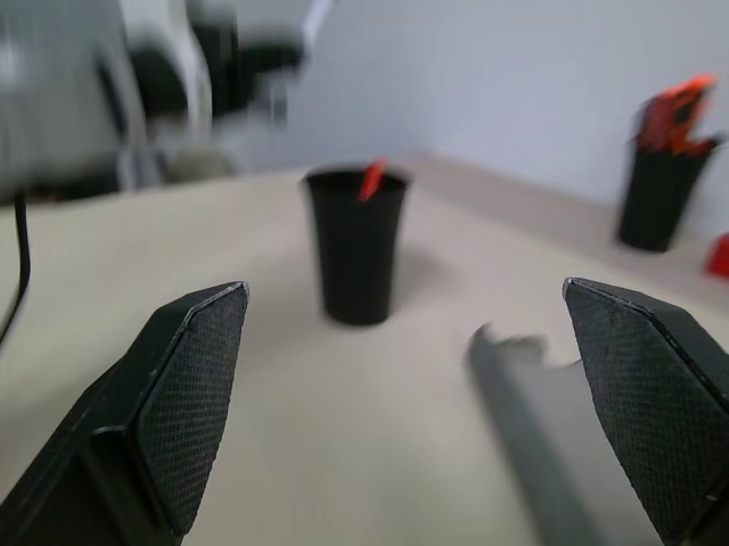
Estimate the real-world distance between the point at x=616, y=306 and the point at x=189, y=476.
A) 1.9 inches B) 3.0 inches
B
I want to know how far the point at x=617, y=454 is from the camera.
A) 0.5 inches B) 3.1 inches C) 1.6 inches D) 0.9 inches
B
How much distance separates the camera from the point at x=334, y=331?
A) 29.0 inches B) 13.7 inches
B
What's the range from the camera to the point at x=189, y=476?
A) 3.8 inches B) 1.9 inches C) 1.3 inches D) 2.7 inches
D
Is the point at x=616, y=306 less than 1 inch from the camera?
A) No B) Yes
A
What depth would a depth sensor at the camera report for the point at x=636, y=446?
A) 2.9 inches B) 5.6 inches
A
distance from camera to the point at x=170, y=499?
A) 1.7 inches B) 3.6 inches C) 2.5 inches
C
Check whether the distance from the camera to the point at x=142, y=113 is below 20 inches.
A) Yes B) No
A
